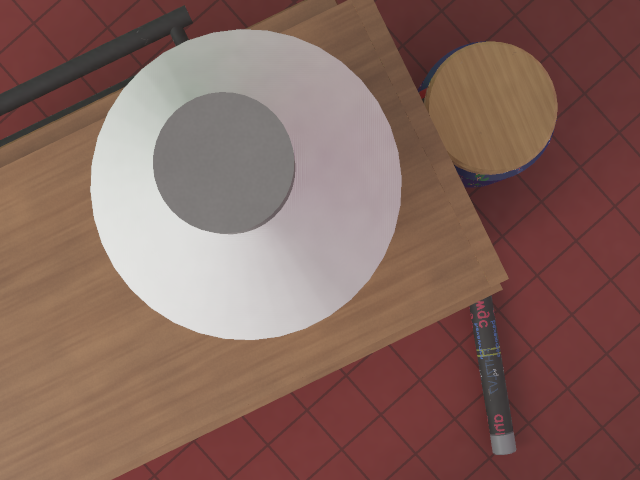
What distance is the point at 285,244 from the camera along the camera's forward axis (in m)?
0.270

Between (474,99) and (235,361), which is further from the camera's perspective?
(474,99)

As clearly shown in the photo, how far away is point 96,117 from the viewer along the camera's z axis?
55.7 centimetres

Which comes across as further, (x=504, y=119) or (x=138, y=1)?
(x=138, y=1)

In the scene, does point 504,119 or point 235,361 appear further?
point 504,119

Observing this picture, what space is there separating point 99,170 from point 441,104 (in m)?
0.394

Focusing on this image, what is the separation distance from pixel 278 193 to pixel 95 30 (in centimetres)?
57.1

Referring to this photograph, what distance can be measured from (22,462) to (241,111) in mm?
362

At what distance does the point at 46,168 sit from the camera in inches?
21.47

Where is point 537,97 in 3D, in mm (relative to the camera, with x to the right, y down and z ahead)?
(132, -86, 671)

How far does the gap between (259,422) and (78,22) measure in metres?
0.305

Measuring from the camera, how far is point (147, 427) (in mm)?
544

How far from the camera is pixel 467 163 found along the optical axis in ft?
2.201

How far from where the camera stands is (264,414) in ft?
2.519

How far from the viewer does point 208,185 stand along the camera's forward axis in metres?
0.235

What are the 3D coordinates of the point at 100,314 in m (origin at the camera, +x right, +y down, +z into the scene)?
(-0.108, 0.037, 0.545)

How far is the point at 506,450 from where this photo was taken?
0.752 metres

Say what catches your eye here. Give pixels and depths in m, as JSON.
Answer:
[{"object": "jar", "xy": [490, 110], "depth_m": 0.671}, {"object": "marker", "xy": [492, 377], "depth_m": 0.753}]
